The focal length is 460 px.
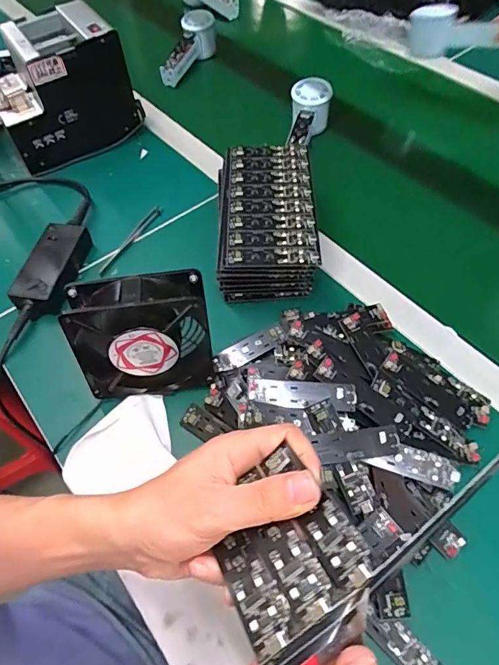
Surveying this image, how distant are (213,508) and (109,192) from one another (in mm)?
529

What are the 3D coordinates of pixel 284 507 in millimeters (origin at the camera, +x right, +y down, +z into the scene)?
(18, 94, 250)

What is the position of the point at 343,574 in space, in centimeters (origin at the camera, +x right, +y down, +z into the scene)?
(4.5, 11.6, 22.5)

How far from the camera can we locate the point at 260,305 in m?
0.516

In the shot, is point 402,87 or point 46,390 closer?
point 46,390

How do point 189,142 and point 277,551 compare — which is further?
point 189,142

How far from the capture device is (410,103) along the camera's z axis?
35.63 inches

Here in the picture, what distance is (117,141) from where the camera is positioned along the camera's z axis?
68.4 centimetres

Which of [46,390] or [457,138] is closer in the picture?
[46,390]

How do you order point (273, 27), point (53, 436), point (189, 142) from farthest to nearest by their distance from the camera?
point (273, 27) > point (189, 142) > point (53, 436)

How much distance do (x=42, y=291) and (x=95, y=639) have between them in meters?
0.370

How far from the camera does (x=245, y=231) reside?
0.492m

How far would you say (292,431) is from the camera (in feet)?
0.954

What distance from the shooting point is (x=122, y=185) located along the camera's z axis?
2.160ft

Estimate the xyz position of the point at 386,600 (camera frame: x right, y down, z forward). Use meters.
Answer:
(0.099, 0.195, 0.343)

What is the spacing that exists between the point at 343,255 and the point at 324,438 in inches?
9.38

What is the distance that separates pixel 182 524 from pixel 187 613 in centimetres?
14.9

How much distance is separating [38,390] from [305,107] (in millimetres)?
519

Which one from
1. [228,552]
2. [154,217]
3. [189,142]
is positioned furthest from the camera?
[189,142]

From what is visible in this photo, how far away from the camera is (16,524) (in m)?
0.293

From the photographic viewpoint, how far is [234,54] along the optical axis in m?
0.900

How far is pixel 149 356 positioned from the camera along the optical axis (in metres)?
0.409

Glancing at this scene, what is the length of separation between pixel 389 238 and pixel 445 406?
16.53 inches
